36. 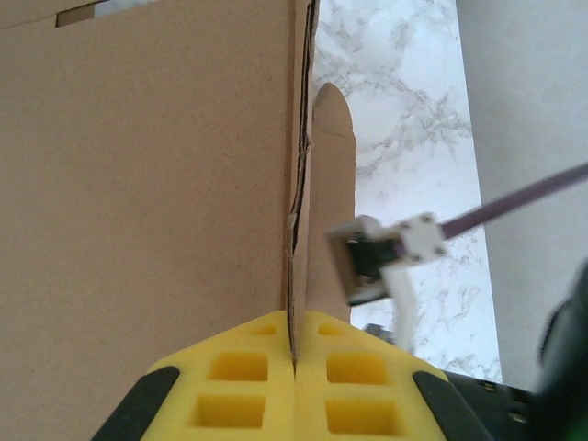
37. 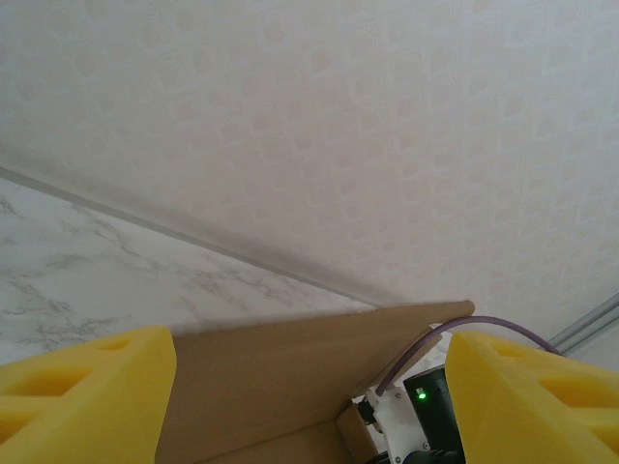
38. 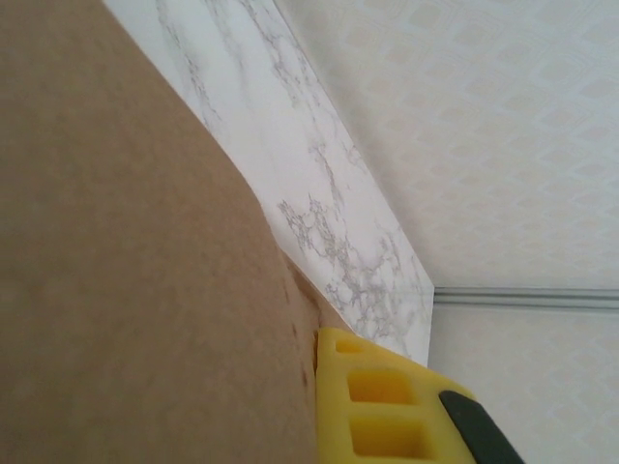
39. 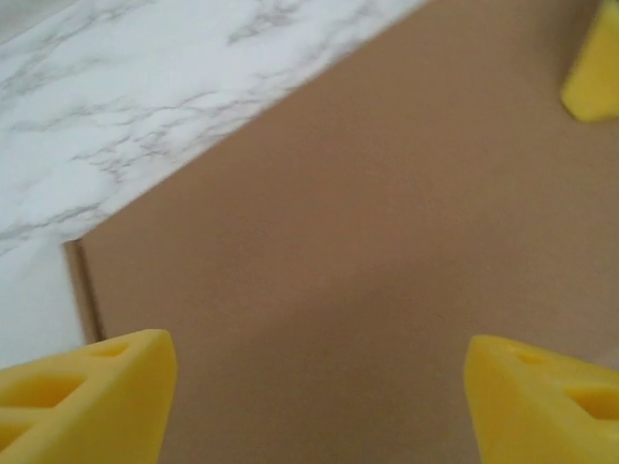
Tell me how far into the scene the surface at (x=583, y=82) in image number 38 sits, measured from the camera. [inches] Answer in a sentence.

The camera is separated from the surface at (x=583, y=82) in image number 38 by 14.7 in.

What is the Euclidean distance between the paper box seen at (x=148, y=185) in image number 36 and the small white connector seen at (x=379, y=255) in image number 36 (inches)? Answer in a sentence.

The distance from the paper box seen at (x=148, y=185) in image number 36 to the small white connector seen at (x=379, y=255) in image number 36 is 5.3 in.

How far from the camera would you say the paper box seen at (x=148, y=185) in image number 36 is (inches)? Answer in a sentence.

The estimated depth of the paper box seen at (x=148, y=185) in image number 36 from the camera is 8.0 in.

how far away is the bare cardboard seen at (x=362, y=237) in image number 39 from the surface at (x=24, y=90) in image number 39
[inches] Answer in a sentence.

A straight line from the surface at (x=24, y=90) in image number 39 to the bare cardboard seen at (x=362, y=237) in image number 39 would be 14.1 in long.

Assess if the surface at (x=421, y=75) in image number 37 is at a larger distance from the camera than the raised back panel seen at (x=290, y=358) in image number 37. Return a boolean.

True

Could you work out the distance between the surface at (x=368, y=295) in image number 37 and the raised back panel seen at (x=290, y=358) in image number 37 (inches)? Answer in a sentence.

The actual distance between the surface at (x=368, y=295) in image number 37 and the raised back panel seen at (x=290, y=358) in image number 37 is close to 18.5 in.

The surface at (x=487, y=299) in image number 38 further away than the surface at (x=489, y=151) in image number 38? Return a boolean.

True

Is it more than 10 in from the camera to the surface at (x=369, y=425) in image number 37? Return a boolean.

True

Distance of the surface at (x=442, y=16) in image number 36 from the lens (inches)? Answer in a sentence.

In camera coordinates, the surface at (x=442, y=16) in image number 36 has a depth of 17.5 in.

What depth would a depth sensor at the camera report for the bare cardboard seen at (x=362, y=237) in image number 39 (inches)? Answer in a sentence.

The camera depth at the bare cardboard seen at (x=362, y=237) in image number 39 is 7.0 in.

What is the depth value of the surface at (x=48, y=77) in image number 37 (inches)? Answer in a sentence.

Relative to the camera, the surface at (x=48, y=77) in image number 37 sits at a depth of 18.7 in.

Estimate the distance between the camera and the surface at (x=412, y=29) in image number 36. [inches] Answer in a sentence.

The photo places the surface at (x=412, y=29) in image number 36 at a depth of 15.9 in.

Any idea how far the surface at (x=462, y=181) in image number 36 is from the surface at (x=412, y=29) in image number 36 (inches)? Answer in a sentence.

Taking depth into account, the surface at (x=462, y=181) in image number 36 and the surface at (x=412, y=29) in image number 36 are 7.7 in apart.

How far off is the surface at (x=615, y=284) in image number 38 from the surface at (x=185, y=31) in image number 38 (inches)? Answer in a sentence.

Measured in 3D, the distance from the surface at (x=185, y=31) in image number 38 to the surface at (x=615, y=284) in image number 38 is 31.4 in.

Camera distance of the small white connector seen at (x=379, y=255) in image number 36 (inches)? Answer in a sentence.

The small white connector seen at (x=379, y=255) in image number 36 has a depth from the camera of 6.2 in.

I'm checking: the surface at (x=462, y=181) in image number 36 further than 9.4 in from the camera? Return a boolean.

True

